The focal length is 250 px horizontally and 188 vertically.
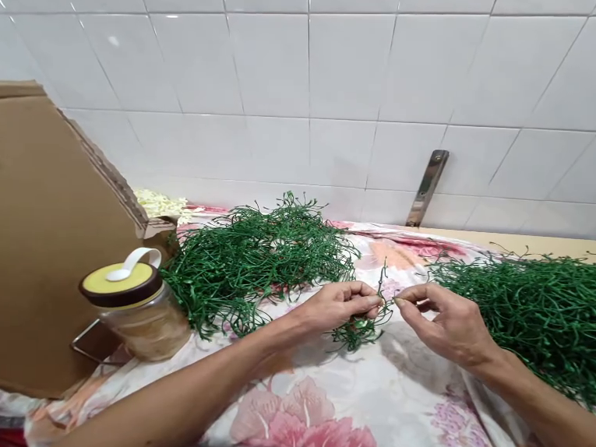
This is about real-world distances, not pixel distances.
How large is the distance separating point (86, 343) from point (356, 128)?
2.182 ft

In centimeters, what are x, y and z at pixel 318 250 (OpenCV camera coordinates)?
(4.1, 7.0, 47.1)

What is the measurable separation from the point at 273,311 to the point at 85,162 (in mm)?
366

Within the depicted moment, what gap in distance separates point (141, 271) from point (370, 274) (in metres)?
0.38

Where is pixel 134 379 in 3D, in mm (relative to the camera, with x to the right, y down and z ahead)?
(-209, 267, 324)

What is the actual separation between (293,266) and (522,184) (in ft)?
1.96

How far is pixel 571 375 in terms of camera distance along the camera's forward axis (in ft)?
0.84

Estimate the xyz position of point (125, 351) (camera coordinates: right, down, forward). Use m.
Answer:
(-0.240, 0.239, 0.361)

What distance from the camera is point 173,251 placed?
0.49m

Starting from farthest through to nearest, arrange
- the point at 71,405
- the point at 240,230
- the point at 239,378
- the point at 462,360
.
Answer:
the point at 240,230
the point at 71,405
the point at 239,378
the point at 462,360

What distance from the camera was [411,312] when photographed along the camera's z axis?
0.28 meters

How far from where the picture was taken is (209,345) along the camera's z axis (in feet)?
1.19

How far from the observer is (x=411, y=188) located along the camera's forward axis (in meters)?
0.63

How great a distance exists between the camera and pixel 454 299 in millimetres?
260

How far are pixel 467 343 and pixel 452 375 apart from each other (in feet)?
0.34

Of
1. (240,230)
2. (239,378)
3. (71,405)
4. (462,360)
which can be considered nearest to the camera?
(462,360)

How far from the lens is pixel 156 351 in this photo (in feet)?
1.11

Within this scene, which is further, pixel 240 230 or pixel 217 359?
pixel 240 230

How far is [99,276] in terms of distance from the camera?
0.27 meters

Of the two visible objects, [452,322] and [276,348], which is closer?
[452,322]

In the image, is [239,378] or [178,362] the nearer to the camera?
[239,378]

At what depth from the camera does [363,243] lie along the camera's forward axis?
592 millimetres

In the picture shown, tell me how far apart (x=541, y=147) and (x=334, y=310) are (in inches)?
24.81
